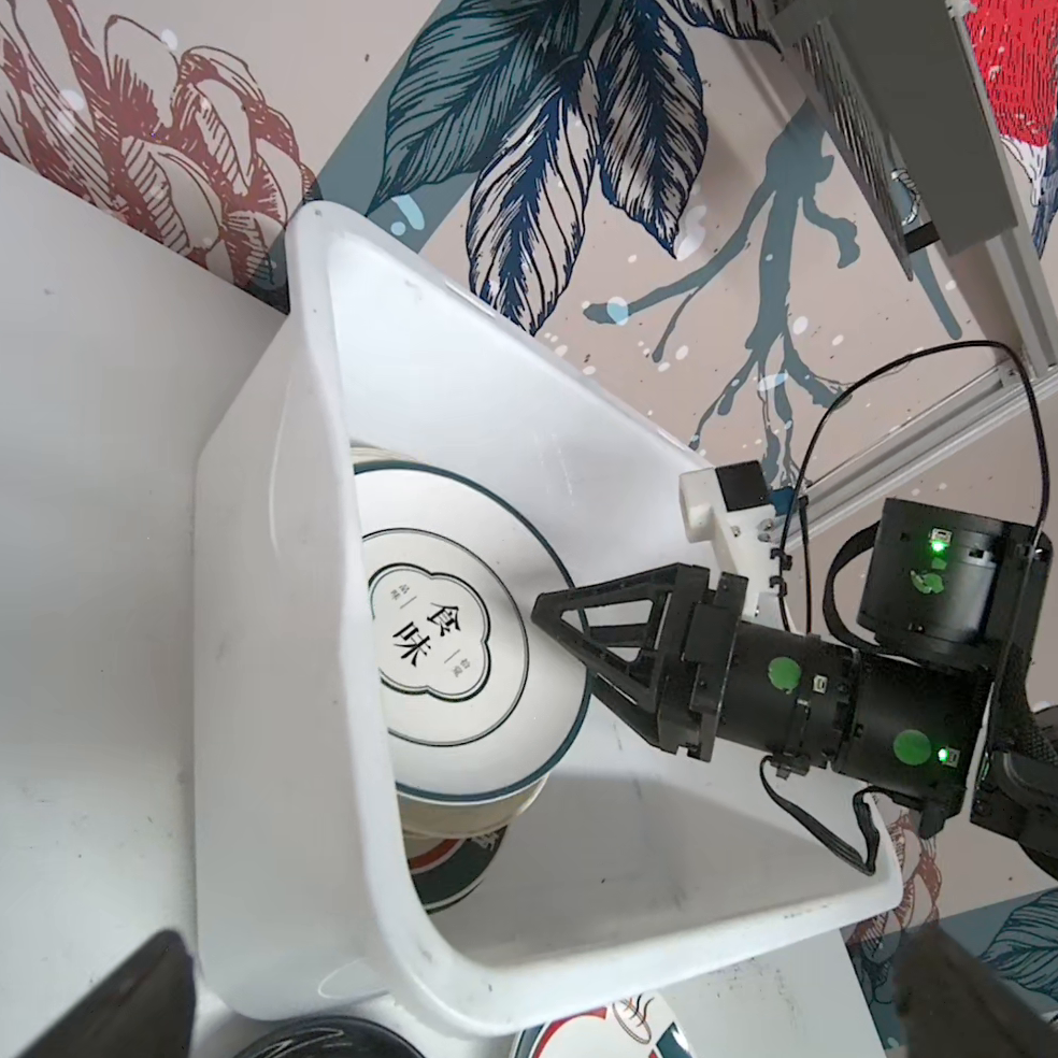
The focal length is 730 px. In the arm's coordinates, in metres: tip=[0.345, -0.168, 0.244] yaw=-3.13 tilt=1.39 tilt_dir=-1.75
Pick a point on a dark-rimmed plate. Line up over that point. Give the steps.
Dark-rimmed plate: at (454, 878)
Going straight down, the gripper lands: below the picture
Offset right in the picture: about 0.150 m
Offset up in the picture: about 0.127 m
Picture right, in the arm's axes = (cos(yaw), sin(yaw)) = (cos(-3.13), sin(-3.13)) = (-1.000, -0.012)
Picture up, in the arm's axes = (-sin(yaw), cos(yaw)) = (0.012, -1.000)
Move = offset right * picture right + offset up * picture up = 0.150 * (-1.000, -0.012) + 0.127 * (0.012, -1.000) = (-0.148, -0.129) m
Goal = tip + move = (0.345, -0.168) + (-0.148, -0.129) = (0.197, -0.297) m
Length of the move = sqrt((-0.148)^2 + (-0.129)^2) = 0.196 m
Lined up before the move (within 0.02 m)? 0.196 >= 0.02, so no
